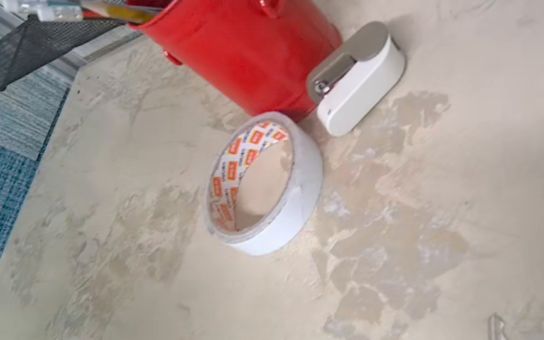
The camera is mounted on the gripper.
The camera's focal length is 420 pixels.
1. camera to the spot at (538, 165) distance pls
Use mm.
189 mm
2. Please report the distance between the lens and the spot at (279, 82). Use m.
0.297 m
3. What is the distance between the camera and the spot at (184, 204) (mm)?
383 mm
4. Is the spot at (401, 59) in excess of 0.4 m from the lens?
No
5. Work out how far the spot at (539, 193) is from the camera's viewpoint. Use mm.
183 mm
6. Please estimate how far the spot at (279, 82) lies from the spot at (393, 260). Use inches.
5.5 in
